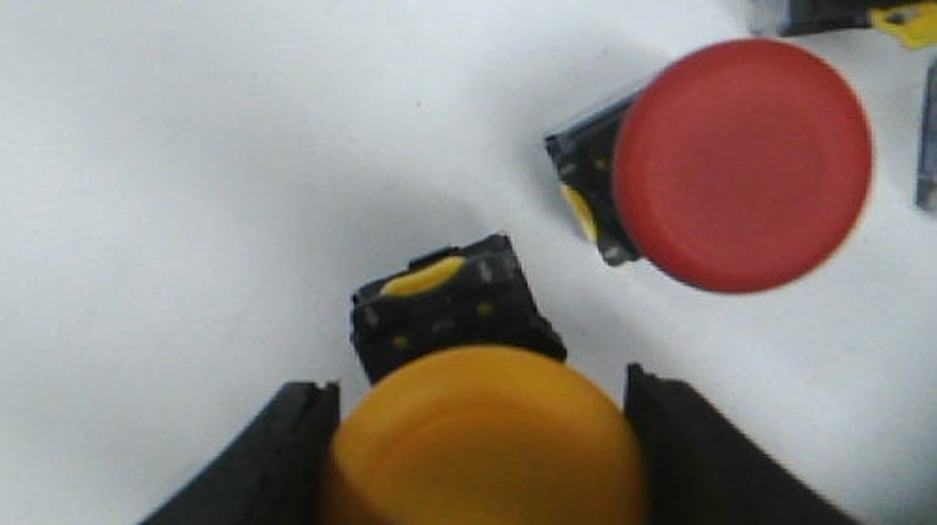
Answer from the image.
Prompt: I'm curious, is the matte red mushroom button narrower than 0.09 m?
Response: yes

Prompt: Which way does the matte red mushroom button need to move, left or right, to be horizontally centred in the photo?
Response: left

